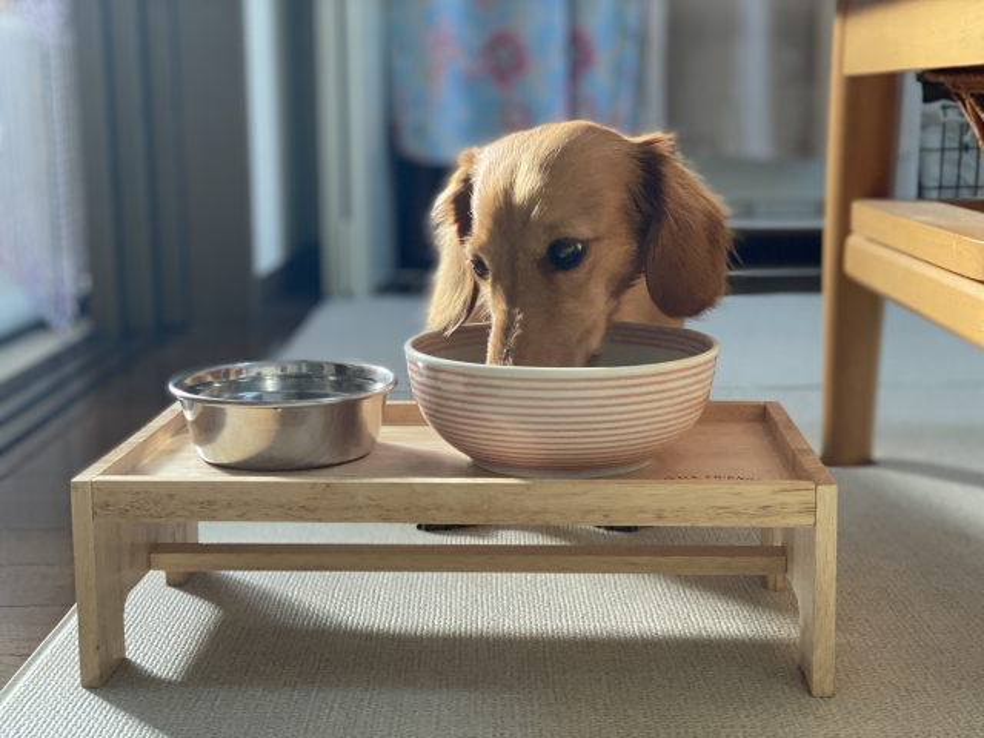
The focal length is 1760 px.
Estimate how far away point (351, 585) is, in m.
1.133
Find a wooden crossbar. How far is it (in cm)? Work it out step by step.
Pixel: (465, 557)
Edges: (151, 557), (783, 561)
Span in the image = sqrt((783 - 151)^2 + (561 - 557)^2) = 632 px
Real span ≈ 36.5 cm
Distance = focal length * real span / span in the image = 1760 * 36.5 / 632 = 101.6 cm
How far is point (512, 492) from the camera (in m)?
0.956
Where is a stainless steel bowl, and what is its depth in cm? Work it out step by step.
Pixel: (283, 412)
Edges: (185, 415), (382, 409)
Span in the image = sqrt((382 - 185)^2 + (415 - 409)^2) = 197 px
Real span ≈ 11.2 cm
Distance = focal length * real span / span in the image = 1760 * 11.2 / 197 = 100.1 cm
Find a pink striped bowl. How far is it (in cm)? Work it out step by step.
Pixel: (563, 400)
Edges: (418, 403), (708, 394)
Span in the image = sqrt((708 - 418)^2 + (403 - 394)^2) = 290 px
Real span ≈ 16.0 cm
Distance = focal length * real span / span in the image = 1760 * 16.0 / 290 = 97.1 cm
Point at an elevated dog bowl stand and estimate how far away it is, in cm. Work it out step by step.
Pixel: (454, 489)
Edges: (73, 526), (835, 508)
Span in the image = sqrt((835 - 73)^2 + (526 - 508)^2) = 762 px
Real span ≈ 42.3 cm
Distance = focal length * real span / span in the image = 1760 * 42.3 / 762 = 97.7 cm
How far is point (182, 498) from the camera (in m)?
0.965
